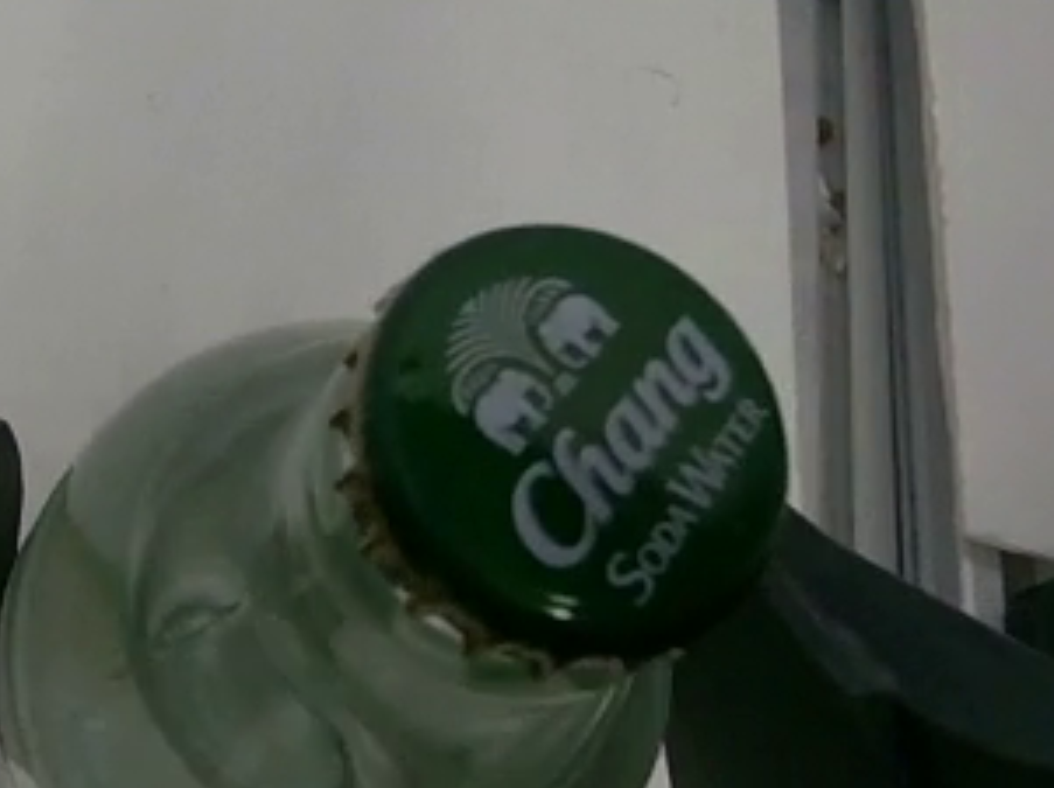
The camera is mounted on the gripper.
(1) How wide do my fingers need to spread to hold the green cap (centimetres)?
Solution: approximately 3.0 centimeters
